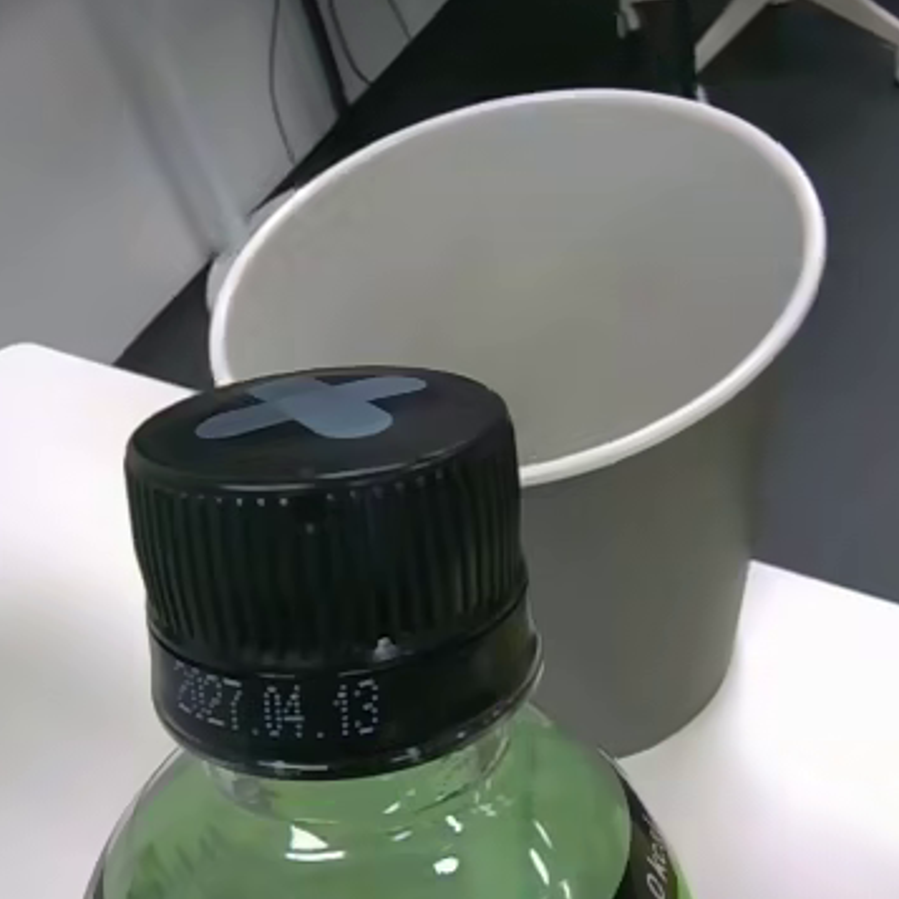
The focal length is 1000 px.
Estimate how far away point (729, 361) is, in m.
0.414
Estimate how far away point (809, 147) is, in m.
1.865
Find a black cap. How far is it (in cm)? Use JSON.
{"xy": [341, 570], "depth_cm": 8.4}
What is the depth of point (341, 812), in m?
0.094
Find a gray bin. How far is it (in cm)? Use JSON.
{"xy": [635, 303], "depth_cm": 44.2}
